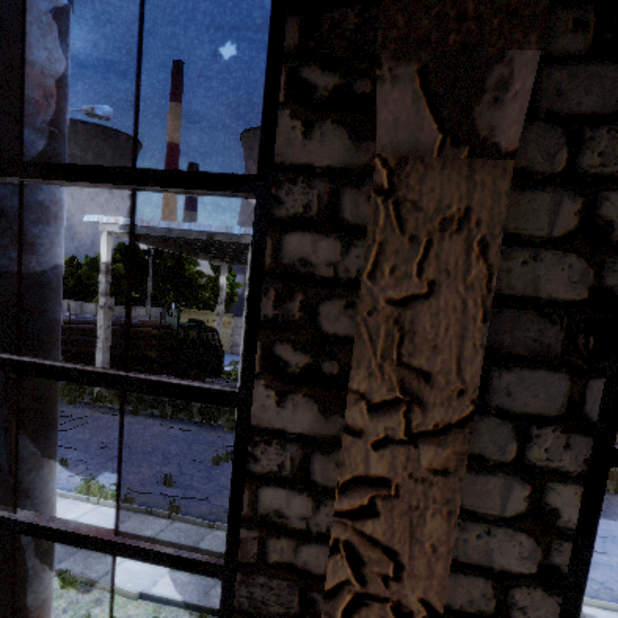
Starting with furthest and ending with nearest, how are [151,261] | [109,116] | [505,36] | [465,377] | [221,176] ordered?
[151,261], [109,116], [221,176], [465,377], [505,36]

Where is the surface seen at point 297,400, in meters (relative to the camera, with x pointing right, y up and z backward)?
(-0.06, -0.47, -2.46)

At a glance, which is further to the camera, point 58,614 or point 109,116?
point 109,116

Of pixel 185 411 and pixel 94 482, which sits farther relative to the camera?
pixel 185 411

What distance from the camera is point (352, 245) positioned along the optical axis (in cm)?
242

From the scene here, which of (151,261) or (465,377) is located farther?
(151,261)

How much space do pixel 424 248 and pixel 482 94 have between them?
0.42 metres

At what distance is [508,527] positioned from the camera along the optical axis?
2.20 meters

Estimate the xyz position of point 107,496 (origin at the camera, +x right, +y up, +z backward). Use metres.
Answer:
(-4.98, -4.67, -11.99)

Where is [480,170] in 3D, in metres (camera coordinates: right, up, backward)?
(0.50, 0.39, -1.53)

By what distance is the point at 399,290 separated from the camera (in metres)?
1.57

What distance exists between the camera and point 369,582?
61.4 inches

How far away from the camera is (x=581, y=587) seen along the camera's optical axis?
2137mm

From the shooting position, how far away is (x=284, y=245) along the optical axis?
2501 mm

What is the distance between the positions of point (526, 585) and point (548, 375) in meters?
1.00

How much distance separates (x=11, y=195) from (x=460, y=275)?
12.5 ft

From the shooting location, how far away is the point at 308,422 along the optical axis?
2.45 metres

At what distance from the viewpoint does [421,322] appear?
1552 millimetres

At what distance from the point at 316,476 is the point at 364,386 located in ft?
3.41

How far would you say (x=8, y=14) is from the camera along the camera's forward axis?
13.4ft

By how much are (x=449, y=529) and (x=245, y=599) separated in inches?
60.3

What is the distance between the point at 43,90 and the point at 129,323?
944 inches

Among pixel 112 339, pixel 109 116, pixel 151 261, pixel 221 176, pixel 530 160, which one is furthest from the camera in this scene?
pixel 151 261
